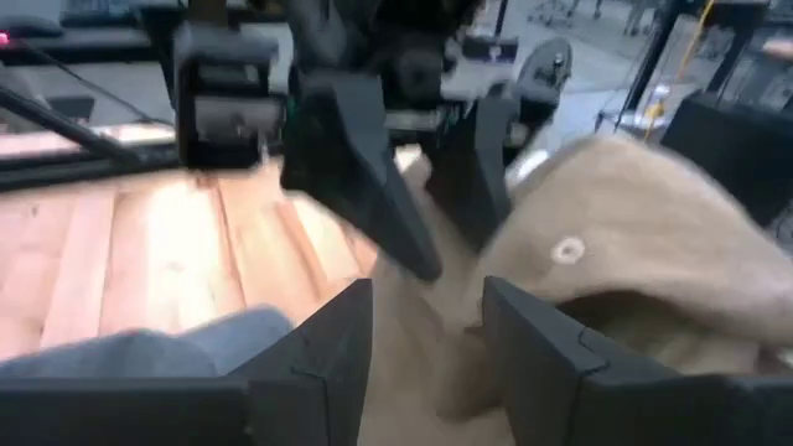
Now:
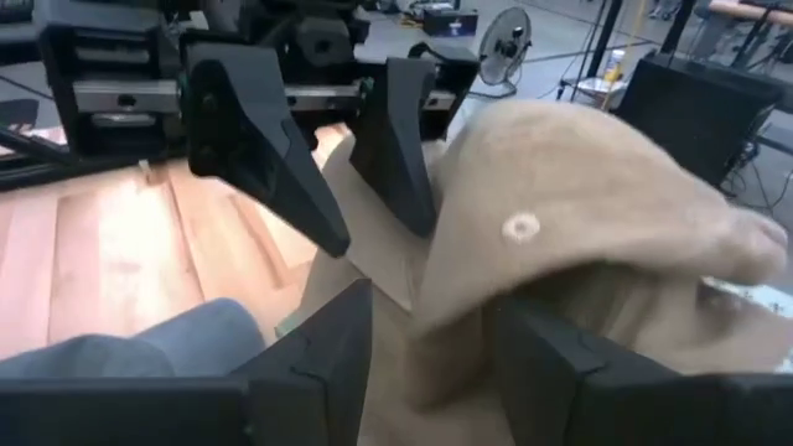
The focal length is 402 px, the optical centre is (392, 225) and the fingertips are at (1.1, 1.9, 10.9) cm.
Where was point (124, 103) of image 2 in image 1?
[229, 123]
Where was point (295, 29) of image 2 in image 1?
[396, 61]
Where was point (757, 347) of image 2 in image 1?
out of view
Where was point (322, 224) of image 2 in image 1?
[412, 255]
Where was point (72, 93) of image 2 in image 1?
[193, 110]
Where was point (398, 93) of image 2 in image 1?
[485, 128]
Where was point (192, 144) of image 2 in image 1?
[287, 163]
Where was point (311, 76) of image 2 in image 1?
[397, 101]
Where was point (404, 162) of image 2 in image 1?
[489, 194]
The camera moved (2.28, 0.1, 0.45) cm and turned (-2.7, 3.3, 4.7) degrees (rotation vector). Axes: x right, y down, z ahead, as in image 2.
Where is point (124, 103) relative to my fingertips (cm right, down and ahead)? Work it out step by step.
Same point in image 1: (229, 123)
Lens distortion: small
With the camera's turn undone = (229, 123) rotated by (2.7, -3.3, -4.7) degrees = (190, 115)
Parallax in x = 190 − 124 = 66 px
Pixels from centre = 190 − 392 = -202 px
Depth = (focal length × move right − pixels from centre × move ahead) ÷ parallax = (402 × 2.28 − (-202) × 0.45) ÷ 66 = (916.56 − (-90.9)) ÷ 66 = 1007.46 ÷ 66 = 15.3 cm
Right of the camera = (x − centre x) × depth ÷ focal length = (124 − 392) × 15.3 ÷ 402 = -10.2 cm
Down from the camera = (y − centre y) × depth ÷ focal length = (103 − 225) × 15.3 ÷ 402 = -4.6 cm
Offset = (right, down, depth) − fingertips = (-10.2, -4.6, 15.3) − (1.1, 1.9, 10.9) = (-11.3, -6.5, 4.4) cm
Between the fingers? no
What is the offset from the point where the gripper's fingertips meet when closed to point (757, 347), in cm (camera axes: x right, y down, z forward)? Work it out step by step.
Same point in image 1: out of view, so can't triangulate
Estimated depth ≈ 10.3 cm
Right of the camera ≈ 9.5 cm
Down from the camera ≈ 3.2 cm
Offset = (right, down, depth) − fingertips = (9.5, 3.2, 10.3) − (1.1, 1.9, 10.9) = (8.4, 1.3, -0.6) cm
Between the fingers? no
